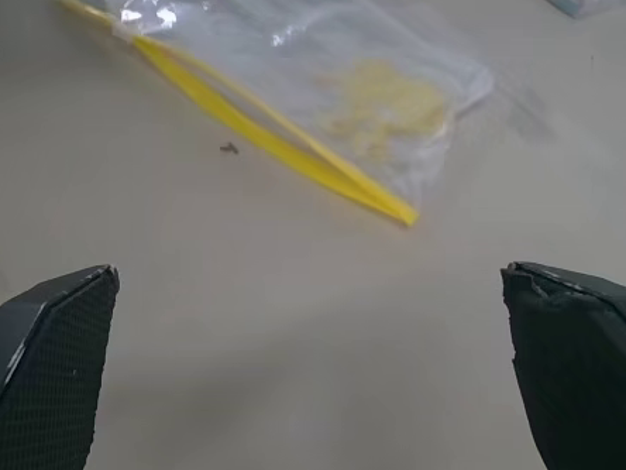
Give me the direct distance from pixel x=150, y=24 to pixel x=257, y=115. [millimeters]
roughly 85 mm
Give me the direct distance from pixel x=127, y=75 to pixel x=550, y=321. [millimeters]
roughly 239 mm
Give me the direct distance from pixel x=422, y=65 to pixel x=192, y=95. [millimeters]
roughly 165 mm
